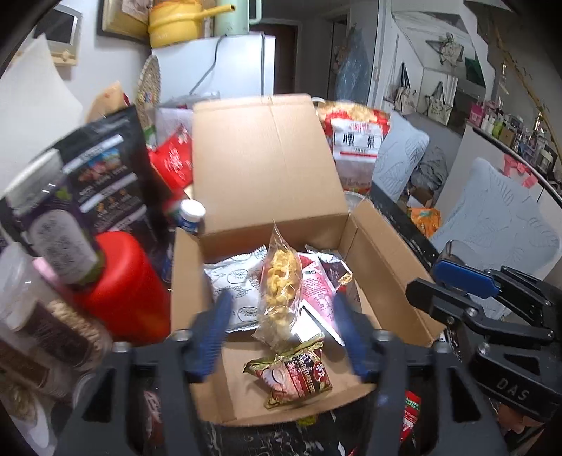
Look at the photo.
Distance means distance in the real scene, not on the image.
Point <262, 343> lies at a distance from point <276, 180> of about two hundred thirty-five millimetres.
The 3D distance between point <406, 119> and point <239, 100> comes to two thousand one hundred five millimetres.
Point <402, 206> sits one thousand four hundred forty-four millimetres from the camera.
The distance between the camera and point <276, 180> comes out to three hundred seventeen millimetres.
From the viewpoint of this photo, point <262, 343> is two hundred sixty-three millimetres away.
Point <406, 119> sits one thousand six hundred fifty-eight millimetres from the camera.
